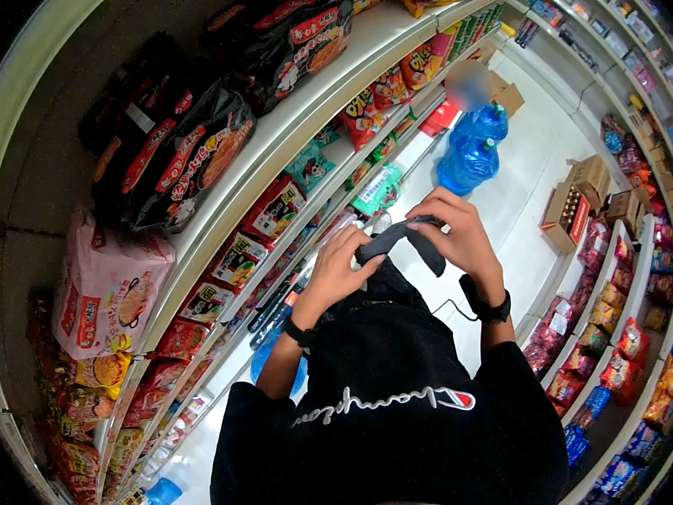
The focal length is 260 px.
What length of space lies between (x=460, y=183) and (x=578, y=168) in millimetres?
981

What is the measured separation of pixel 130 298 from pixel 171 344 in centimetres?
40.1

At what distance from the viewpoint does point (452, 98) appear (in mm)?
1066

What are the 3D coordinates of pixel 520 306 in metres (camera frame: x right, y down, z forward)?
(1.169, 0.346, 1.305)

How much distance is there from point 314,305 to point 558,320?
1.295 m

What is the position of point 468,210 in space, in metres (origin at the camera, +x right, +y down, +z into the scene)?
(0.161, -0.051, 0.285)

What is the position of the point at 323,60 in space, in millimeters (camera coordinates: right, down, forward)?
(-22, -287, 308)

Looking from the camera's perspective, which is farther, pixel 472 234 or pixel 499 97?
pixel 499 97

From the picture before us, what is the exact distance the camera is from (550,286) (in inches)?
41.57

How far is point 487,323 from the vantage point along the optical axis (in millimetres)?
325

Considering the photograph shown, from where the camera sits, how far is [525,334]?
1.053 meters

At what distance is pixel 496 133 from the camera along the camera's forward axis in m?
0.936

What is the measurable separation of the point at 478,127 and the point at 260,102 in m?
1.076

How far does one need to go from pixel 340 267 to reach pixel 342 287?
0.101 ft

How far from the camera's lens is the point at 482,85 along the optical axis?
1.012 meters

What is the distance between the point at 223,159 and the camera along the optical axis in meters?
0.308

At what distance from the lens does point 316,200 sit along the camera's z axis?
0.681m

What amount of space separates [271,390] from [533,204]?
63.33 inches

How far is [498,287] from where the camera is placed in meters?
0.302
